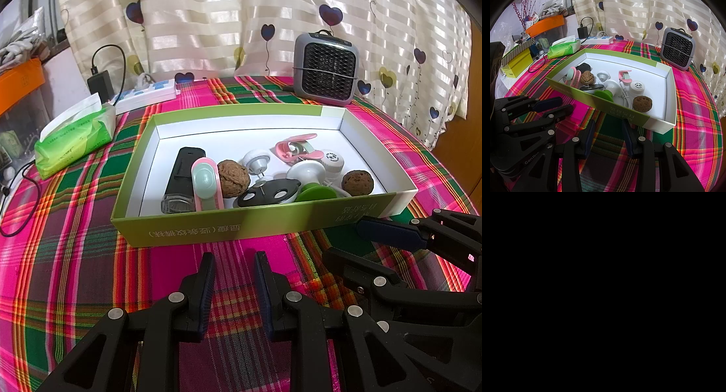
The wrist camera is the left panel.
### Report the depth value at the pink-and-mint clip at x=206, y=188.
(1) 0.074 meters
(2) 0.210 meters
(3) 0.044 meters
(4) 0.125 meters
4

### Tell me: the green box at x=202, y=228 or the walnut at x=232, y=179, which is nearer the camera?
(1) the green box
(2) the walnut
1

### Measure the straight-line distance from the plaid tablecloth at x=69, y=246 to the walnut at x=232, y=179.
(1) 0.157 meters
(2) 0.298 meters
1

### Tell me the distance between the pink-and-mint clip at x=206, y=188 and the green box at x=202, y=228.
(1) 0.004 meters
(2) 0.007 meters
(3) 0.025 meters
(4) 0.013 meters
3

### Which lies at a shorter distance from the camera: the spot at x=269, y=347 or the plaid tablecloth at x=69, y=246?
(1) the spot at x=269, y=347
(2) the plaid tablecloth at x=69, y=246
1

